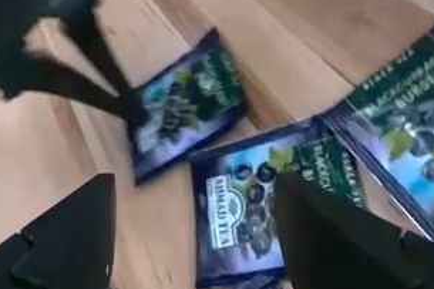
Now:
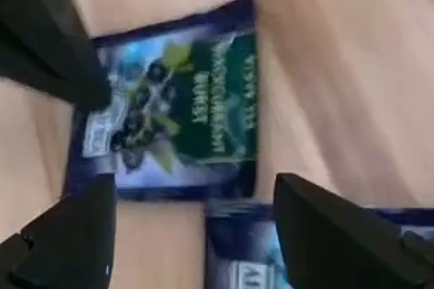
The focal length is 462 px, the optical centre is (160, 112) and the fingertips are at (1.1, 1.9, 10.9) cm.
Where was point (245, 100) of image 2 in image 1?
[231, 73]
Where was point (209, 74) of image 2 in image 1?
[205, 72]
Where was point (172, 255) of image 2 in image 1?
[175, 202]
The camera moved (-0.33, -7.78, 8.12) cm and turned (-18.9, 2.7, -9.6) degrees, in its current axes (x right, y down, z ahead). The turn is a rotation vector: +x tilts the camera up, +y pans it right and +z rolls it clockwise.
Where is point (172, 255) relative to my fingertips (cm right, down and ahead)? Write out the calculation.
Same point in image 1: (175, 202)
Lens distortion: small
With the camera's turn undone = (175, 202) rotated by (18.9, -2.7, 9.6) degrees = (151, 48)
Parallax in y = 48 − 255 = -207 px
Pixels from centre = 48 − 112 = -64 px
Depth = (focal length × move down − pixels from centre × move ahead) / parallax = (462 × (-7.78) − (-64) × 8.12) / (-207) = (-3594.36 − (-519.68)) / (-207) = -3074.68 / (-207) = 14.9 cm
Right of the camera = (x − centre x) × depth / focal length = (172 − 160) × 14.9 / 462 = 0.4 cm
Down from the camera = (y − centre y) × depth / focal length = (255 − 112) × 14.9 / 462 = 4.6 cm
Offset = (right, down, depth) − fingertips = (0.4, 4.6, 14.9) − (1.1, 1.9, 10.9) = (-0.7, 2.7, 4.0) cm
Between the fingers? no
